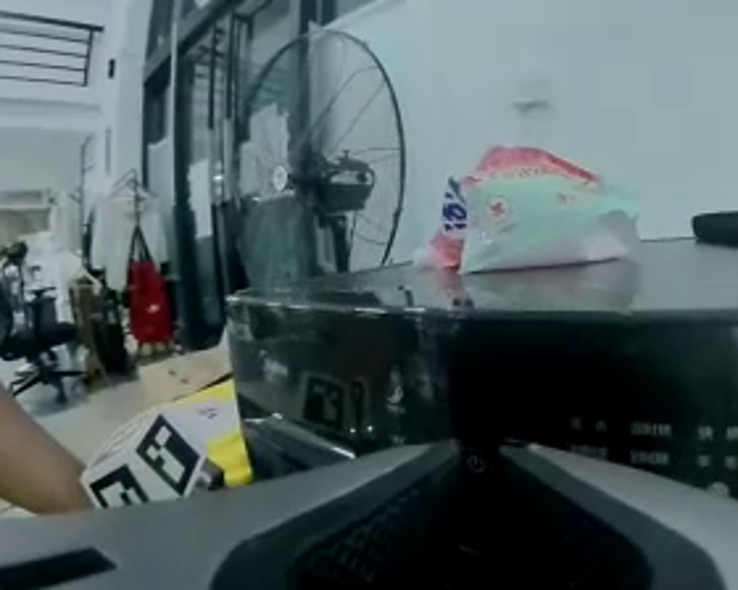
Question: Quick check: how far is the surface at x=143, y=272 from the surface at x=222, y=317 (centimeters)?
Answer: ~67.0 centimeters

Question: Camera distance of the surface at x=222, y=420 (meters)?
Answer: ~0.814 meters

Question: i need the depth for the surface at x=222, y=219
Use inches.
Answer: ~105.0 inches

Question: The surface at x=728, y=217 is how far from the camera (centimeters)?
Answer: ~36.8 centimeters

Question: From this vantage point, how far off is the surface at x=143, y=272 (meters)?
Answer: ~2.875 meters

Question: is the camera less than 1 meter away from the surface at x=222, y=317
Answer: no

